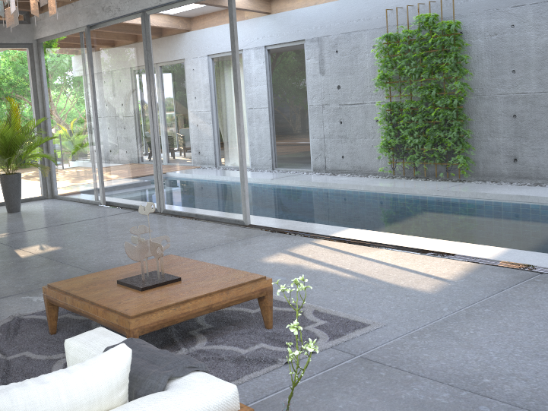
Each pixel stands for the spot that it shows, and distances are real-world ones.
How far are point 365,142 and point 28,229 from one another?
589cm

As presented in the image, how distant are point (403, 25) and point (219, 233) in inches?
208

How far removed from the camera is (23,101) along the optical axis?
11.1m

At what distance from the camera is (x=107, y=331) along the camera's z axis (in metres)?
2.90

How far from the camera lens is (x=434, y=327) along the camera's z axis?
4236 mm

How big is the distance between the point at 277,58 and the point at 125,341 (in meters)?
11.0

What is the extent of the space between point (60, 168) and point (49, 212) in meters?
1.47

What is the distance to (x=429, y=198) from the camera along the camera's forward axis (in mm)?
9426

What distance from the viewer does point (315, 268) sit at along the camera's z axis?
5.80 m

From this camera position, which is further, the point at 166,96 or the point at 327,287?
the point at 166,96

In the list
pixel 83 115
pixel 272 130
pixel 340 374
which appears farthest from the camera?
pixel 272 130

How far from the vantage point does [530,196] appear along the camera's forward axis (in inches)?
343

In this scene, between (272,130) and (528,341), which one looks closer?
(528,341)

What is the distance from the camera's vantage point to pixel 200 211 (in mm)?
8565

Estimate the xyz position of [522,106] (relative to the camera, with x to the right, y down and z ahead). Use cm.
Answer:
(346, -139, 961)

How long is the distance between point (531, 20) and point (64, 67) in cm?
697

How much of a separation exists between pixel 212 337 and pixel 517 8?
288 inches

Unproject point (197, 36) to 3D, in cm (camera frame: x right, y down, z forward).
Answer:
(-93, -205, 807)

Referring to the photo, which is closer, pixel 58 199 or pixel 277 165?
pixel 58 199

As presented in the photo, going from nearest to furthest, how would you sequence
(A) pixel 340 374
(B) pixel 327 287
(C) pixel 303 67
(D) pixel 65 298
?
(A) pixel 340 374 → (D) pixel 65 298 → (B) pixel 327 287 → (C) pixel 303 67

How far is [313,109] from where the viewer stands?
1249 centimetres

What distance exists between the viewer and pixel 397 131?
11.0 metres

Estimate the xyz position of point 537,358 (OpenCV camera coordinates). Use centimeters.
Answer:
(139, 80, 371)
